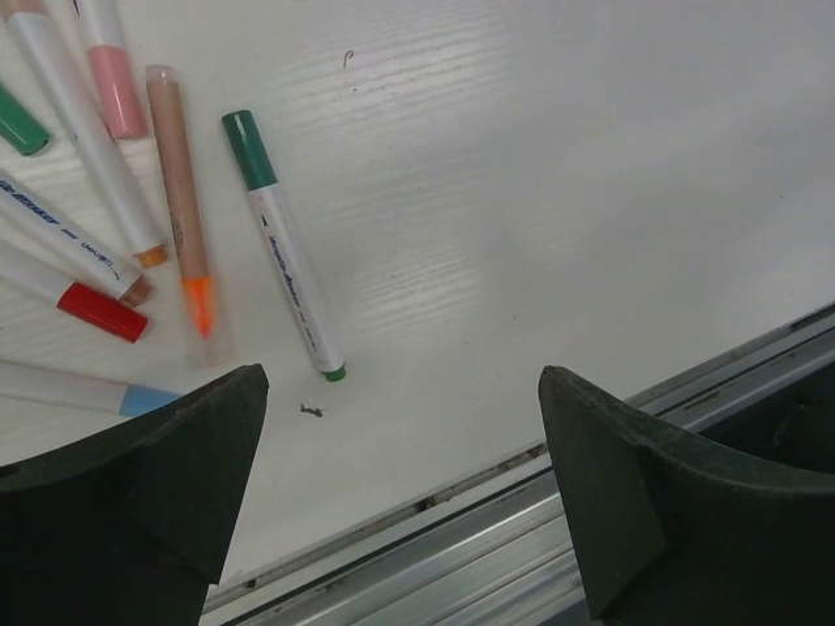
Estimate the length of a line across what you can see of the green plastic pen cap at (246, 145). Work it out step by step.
Real size ~ 3.0 cm
Edge pixels: (234, 112), (262, 186)
Size in the image = sqrt((262 - 234)**2 + (186 - 112)**2) = 79 px
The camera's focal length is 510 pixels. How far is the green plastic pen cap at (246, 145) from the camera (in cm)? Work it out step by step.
Distance from the camera = focal length * real size / size in the image = 510 * 3.0 / 79 = 19.4 cm
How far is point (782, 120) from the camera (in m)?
0.304
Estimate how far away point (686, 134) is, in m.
0.283
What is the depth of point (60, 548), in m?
0.067
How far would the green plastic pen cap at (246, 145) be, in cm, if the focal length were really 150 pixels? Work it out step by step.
Distance from the camera = focal length * real size / size in the image = 150 * 3.0 / 79 = 5.7 cm
